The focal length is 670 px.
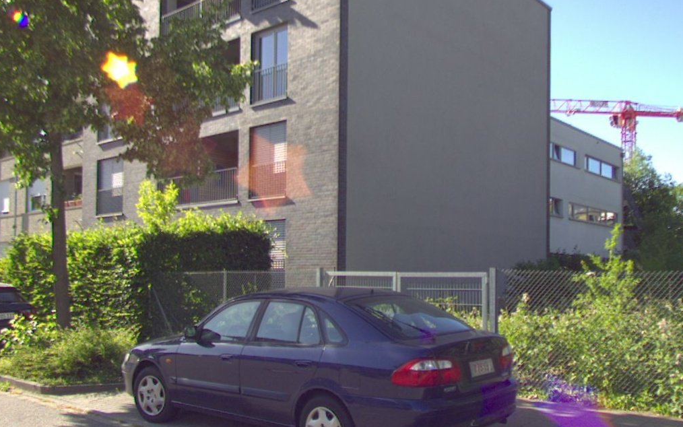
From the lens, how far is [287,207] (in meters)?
19.9

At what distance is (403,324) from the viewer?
17.4 ft

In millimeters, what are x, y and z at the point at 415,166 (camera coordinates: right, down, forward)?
(2402, -1465, 21697)

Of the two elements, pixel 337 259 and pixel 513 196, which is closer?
pixel 337 259

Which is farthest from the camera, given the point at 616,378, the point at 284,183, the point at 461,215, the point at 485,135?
the point at 485,135

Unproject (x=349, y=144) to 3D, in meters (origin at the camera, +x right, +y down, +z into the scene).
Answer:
(0.26, -1.90, 19.26)

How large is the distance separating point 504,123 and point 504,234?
13.8 ft

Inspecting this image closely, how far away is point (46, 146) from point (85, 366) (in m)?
3.24

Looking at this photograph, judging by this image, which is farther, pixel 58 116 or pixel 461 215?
pixel 461 215

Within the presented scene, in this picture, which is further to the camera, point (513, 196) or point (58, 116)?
point (513, 196)

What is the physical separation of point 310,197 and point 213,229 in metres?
4.44

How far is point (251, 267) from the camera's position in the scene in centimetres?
1615

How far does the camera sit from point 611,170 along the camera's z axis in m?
43.4

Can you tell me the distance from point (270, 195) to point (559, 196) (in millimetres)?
21299

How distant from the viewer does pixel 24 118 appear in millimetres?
10831

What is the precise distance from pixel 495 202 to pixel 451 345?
834 inches

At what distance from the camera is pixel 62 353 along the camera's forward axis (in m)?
9.17

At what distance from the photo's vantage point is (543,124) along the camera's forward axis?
29244 millimetres

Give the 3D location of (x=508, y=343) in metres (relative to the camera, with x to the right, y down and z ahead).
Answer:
(1.44, 1.08, 5.70)

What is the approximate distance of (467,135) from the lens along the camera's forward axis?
24233 millimetres

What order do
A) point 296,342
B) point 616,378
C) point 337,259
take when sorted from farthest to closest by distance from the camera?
1. point 337,259
2. point 616,378
3. point 296,342

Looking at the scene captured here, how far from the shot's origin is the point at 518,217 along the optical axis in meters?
27.0

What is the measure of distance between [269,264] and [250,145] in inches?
230
